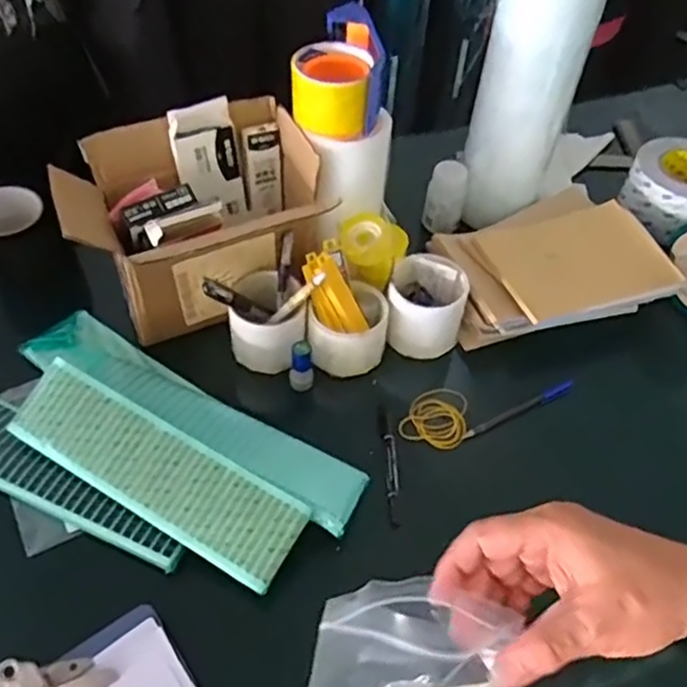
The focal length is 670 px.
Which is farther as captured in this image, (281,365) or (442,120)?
(442,120)

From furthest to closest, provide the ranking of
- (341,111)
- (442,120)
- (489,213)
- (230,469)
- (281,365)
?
(442,120), (489,213), (281,365), (341,111), (230,469)

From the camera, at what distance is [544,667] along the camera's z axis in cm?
32.4

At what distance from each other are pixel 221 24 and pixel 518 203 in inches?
34.89

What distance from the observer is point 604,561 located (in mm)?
334

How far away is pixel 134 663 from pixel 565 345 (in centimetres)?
63.0

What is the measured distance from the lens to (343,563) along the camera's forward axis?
60.2 centimetres

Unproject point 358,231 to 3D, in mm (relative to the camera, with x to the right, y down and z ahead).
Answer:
(16, -121, 730)

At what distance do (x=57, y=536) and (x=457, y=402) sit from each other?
1.338 ft

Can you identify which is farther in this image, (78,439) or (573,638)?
(78,439)

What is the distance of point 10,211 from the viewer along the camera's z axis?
76.5 cm

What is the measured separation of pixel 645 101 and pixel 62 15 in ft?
3.232

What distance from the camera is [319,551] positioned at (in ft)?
1.975

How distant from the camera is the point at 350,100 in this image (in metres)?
0.651

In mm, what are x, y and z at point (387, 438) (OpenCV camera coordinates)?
(45, 96, 681)

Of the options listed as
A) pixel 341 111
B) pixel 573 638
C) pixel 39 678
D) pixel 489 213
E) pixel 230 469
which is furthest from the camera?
pixel 489 213

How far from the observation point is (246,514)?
0.579 m

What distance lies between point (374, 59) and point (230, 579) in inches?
20.01

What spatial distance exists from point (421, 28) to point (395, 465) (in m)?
1.253

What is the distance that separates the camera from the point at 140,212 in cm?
65.5

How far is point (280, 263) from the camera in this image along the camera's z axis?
2.355ft

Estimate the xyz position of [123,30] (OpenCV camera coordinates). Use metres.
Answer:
(-0.379, -0.539, 1.159)

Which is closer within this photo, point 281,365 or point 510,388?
point 281,365
